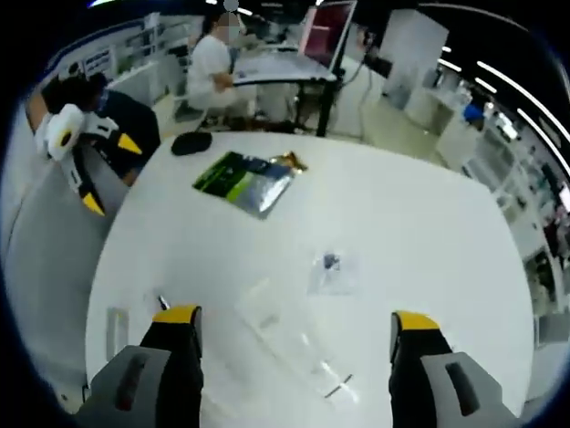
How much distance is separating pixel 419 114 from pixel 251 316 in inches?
140.60

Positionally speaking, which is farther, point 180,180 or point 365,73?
point 365,73

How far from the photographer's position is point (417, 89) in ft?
6.91

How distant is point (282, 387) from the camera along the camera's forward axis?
15.3 centimetres

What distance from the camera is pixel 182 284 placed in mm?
216

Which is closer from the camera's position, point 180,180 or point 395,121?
point 180,180

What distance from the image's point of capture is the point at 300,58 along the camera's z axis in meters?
0.48

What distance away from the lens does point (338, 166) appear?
377 mm

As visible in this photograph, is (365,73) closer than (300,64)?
No

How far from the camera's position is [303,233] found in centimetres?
27.6

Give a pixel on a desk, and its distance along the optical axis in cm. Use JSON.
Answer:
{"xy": [279, 73], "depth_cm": 40.3}

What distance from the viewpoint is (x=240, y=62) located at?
0.50 metres

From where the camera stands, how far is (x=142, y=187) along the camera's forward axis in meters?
0.31

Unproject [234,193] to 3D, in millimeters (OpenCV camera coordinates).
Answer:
(-82, -35, 309)

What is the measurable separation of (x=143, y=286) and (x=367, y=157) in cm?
49.8

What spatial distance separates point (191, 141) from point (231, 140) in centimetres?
9.0

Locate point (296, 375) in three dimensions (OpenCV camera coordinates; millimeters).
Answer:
(11, 182, 163)

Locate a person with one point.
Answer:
(211, 64)

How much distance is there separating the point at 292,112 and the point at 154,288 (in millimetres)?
1722
